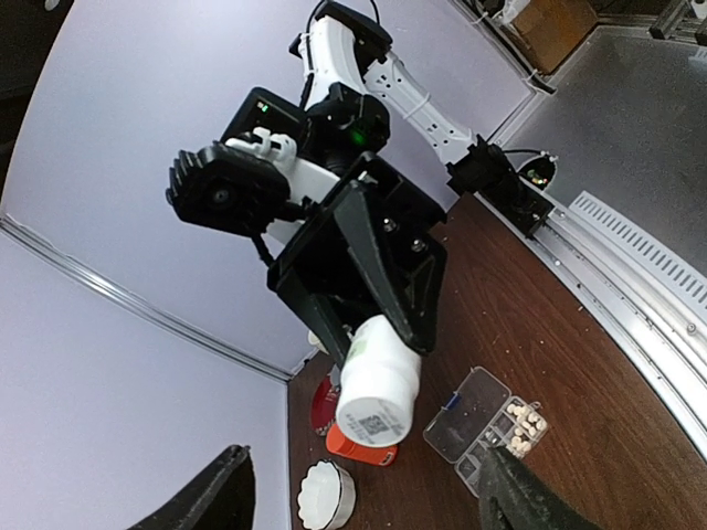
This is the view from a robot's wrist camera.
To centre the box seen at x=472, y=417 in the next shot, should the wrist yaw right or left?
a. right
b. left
a
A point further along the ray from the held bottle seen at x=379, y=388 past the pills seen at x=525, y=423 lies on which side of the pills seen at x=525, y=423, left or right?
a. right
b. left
a
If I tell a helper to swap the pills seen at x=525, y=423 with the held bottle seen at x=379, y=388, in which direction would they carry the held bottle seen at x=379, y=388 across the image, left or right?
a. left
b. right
b
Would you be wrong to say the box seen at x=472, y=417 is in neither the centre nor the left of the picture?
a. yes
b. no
b
